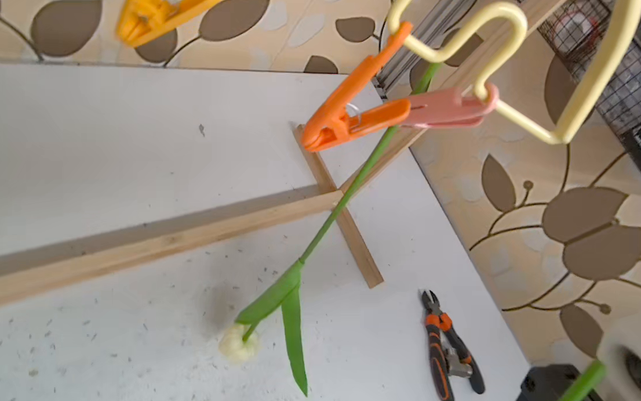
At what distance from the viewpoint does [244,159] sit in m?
0.57

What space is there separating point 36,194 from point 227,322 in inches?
9.60

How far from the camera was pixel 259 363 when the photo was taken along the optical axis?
0.44 m

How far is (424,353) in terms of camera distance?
22.97 inches

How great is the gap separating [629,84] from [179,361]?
1.969 feet

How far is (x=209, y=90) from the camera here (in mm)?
602

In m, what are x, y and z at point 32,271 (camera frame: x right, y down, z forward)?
(-0.264, 0.061, 0.341)

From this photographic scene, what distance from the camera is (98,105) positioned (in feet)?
1.60

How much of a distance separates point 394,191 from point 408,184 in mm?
48

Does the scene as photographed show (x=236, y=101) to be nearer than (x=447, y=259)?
Yes

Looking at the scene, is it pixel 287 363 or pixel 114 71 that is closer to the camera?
pixel 287 363

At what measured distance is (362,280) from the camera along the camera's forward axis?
0.59 metres

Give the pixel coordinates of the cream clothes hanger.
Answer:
(558,138)

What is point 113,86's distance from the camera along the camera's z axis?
1.679 feet

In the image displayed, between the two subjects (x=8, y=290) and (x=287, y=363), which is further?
(x=287, y=363)

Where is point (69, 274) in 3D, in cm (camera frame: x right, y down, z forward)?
(-24.2, 6.7, 36.1)

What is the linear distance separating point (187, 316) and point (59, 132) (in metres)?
0.25

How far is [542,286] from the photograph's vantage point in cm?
75.6
